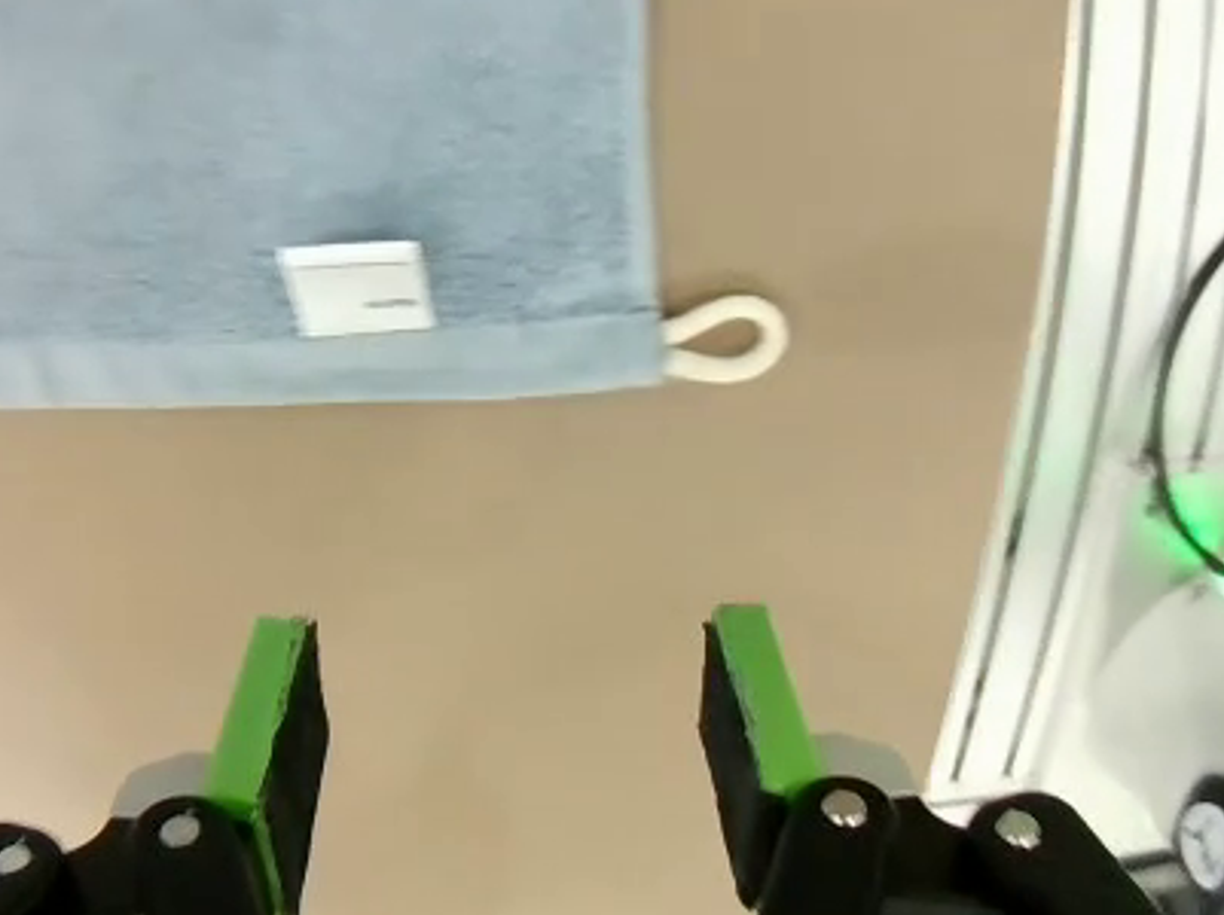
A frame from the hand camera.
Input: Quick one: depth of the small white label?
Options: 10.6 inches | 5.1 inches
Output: 10.6 inches
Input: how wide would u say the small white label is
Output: 0.9 inches
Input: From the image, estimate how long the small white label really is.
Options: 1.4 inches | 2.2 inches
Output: 1.4 inches
